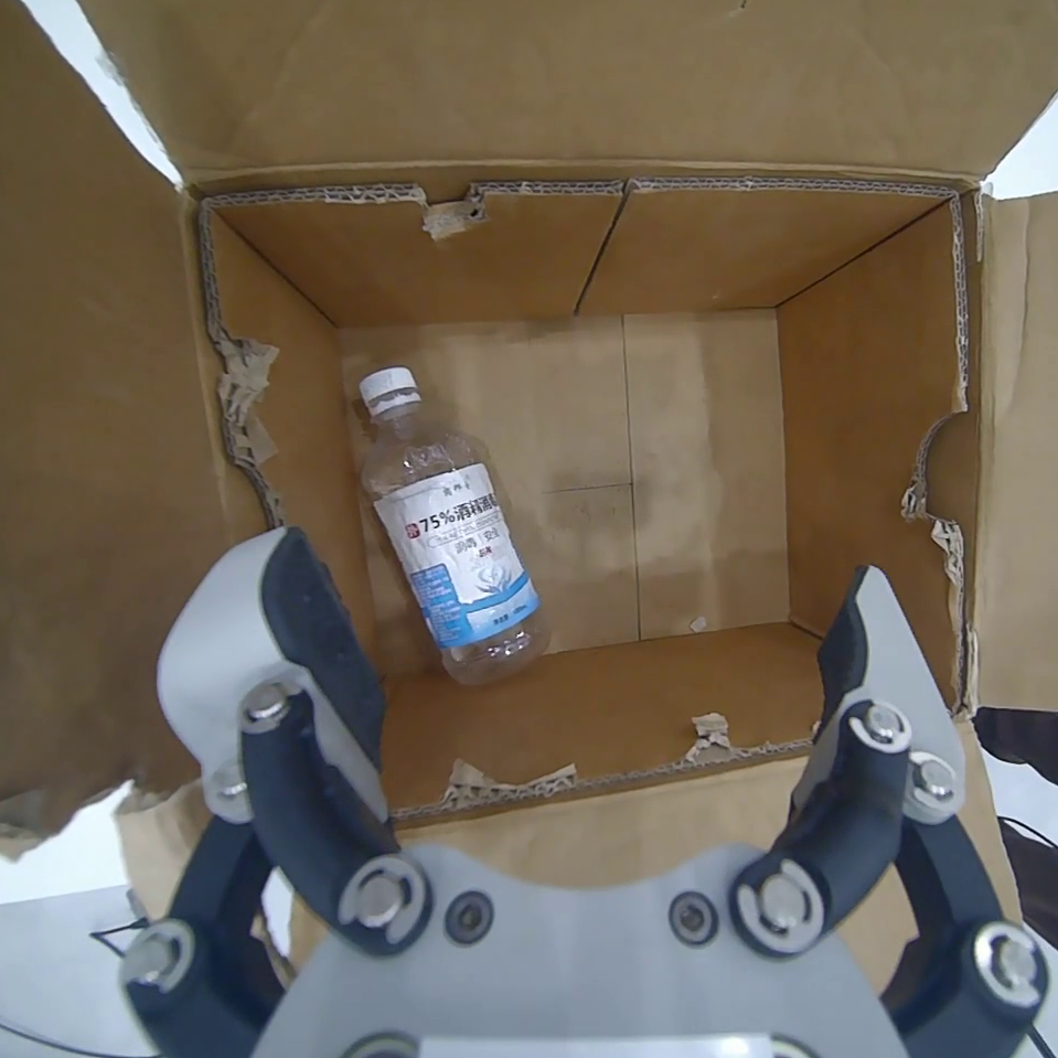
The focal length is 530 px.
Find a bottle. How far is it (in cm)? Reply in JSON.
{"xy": [427, 485], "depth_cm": 27.3}
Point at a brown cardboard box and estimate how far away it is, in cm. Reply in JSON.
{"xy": [702, 287], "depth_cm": 31.1}
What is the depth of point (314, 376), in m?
0.273
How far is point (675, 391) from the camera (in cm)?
36.0
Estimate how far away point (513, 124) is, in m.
0.164
